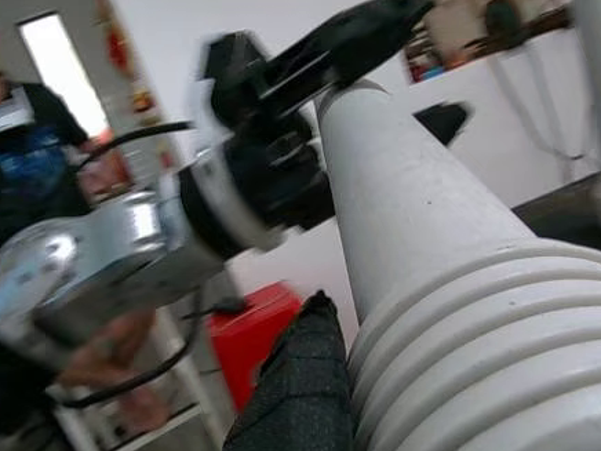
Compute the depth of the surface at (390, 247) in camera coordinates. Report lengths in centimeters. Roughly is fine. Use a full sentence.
The surface at (390, 247) appears at a camera distance of 10 centimeters.
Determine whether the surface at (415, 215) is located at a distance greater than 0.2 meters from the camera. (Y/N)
N.
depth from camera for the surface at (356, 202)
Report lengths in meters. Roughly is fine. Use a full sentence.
In camera coordinates, the surface at (356, 202) has a depth of 0.13 meters.
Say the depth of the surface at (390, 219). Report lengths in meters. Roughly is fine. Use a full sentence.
In this image, the depth of the surface at (390, 219) is roughly 0.11 meters.
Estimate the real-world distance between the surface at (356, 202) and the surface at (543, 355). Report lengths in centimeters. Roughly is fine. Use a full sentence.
In the real scene, the surface at (356, 202) and the surface at (543, 355) are separated by 8 centimeters, point to point.
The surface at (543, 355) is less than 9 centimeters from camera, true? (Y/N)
Y.
